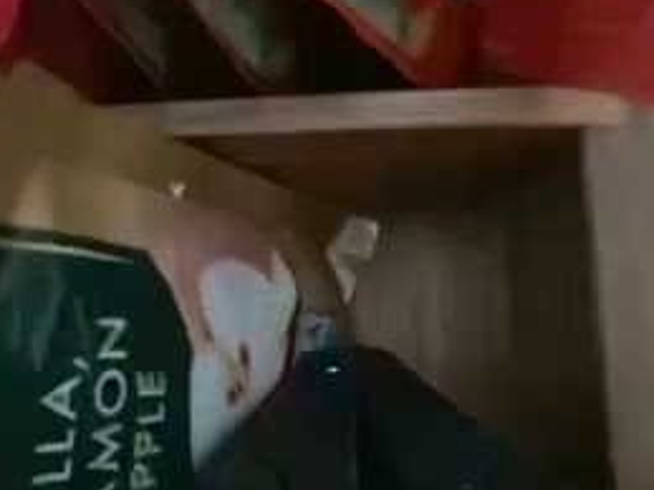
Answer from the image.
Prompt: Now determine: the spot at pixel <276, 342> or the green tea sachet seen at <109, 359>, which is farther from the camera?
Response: The spot at pixel <276, 342> lies farther out.

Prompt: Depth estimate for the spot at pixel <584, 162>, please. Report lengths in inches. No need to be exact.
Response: 4 inches.

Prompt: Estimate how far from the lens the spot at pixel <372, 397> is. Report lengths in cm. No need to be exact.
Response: The camera is 9 centimeters from the spot at pixel <372, 397>.

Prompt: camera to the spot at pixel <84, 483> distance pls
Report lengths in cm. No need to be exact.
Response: The spot at pixel <84, 483> sits about 7 centimeters away.

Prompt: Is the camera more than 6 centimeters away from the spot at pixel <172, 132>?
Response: Yes

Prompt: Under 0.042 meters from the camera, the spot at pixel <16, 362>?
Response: No

